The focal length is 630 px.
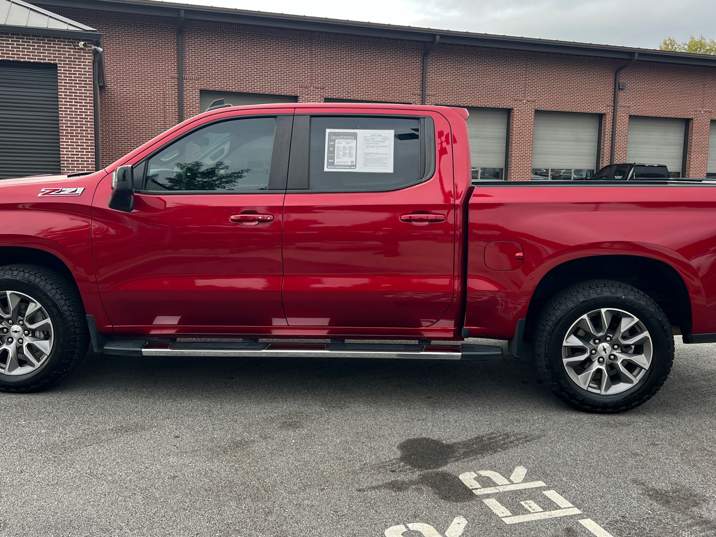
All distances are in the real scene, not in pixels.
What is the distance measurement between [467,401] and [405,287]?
95 cm

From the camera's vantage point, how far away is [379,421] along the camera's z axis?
12.8 feet

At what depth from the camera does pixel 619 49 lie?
24.4 metres

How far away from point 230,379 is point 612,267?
2857mm

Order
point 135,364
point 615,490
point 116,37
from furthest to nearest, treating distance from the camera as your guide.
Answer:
point 116,37 → point 135,364 → point 615,490

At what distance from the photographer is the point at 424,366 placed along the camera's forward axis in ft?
17.1

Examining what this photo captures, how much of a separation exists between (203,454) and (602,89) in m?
25.5

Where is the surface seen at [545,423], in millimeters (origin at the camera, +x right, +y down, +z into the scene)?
(1175, 970, 3942)

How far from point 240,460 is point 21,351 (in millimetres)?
1987

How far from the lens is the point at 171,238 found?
4.07 metres

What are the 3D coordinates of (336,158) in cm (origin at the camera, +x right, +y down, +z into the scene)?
(-15, -74, 419)

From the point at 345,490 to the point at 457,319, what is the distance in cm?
156

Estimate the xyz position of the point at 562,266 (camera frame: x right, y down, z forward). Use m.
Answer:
(1.38, -0.01, 4.23)

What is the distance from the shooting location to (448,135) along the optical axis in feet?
13.8

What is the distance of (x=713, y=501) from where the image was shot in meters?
2.99

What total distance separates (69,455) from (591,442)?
9.58 ft

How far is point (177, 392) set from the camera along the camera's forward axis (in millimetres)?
4377

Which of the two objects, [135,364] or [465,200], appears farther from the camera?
[135,364]

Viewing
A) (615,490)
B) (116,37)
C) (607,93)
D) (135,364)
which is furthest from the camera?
(607,93)

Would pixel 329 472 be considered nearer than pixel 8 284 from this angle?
Yes

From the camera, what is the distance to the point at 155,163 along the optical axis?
164 inches

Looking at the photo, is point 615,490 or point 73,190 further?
point 73,190

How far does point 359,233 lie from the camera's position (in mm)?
4022
